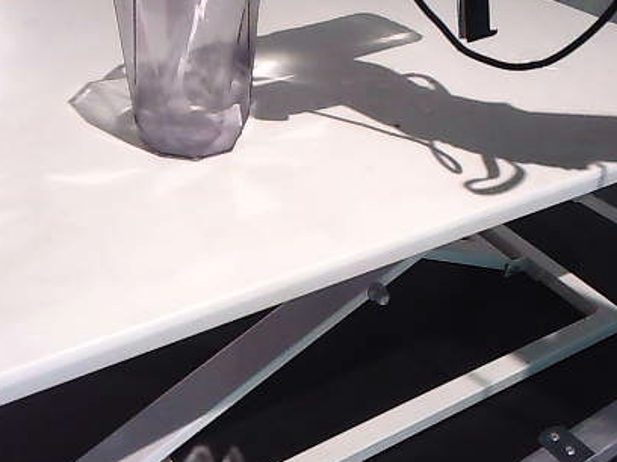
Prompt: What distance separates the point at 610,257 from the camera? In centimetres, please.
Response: 78.9 cm

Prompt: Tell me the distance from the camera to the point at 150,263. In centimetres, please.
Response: 32.2 cm

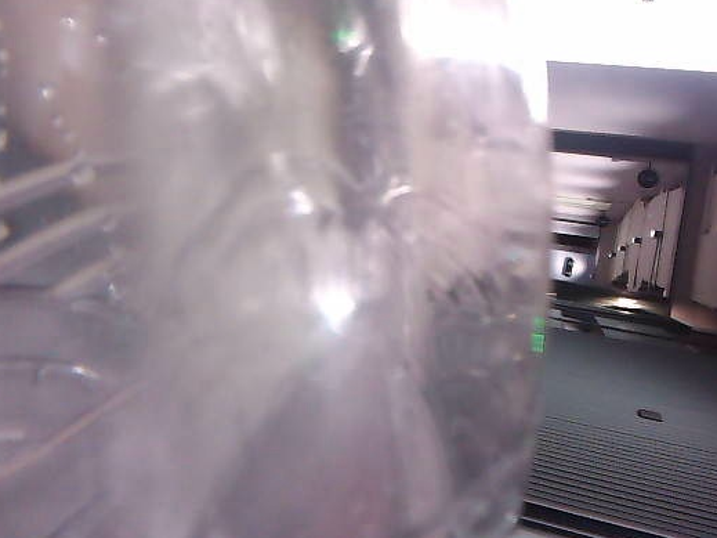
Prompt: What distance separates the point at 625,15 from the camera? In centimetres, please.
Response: 447.4 cm

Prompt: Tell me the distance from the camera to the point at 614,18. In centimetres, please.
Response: 449.4 cm

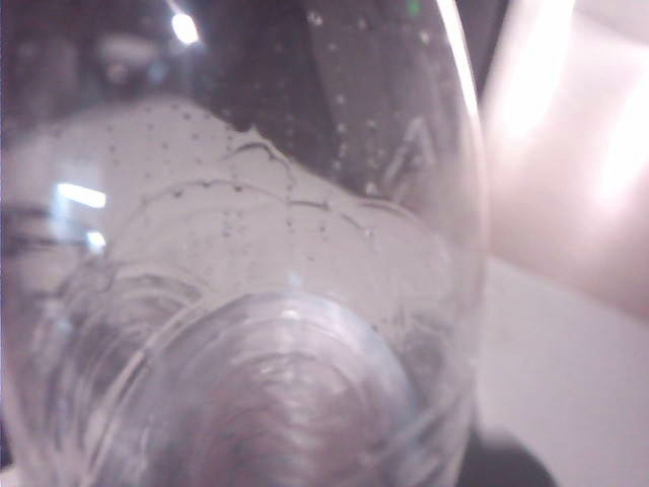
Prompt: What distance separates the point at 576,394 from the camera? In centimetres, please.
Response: 26.6 cm

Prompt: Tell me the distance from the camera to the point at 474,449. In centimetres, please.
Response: 23.4 cm

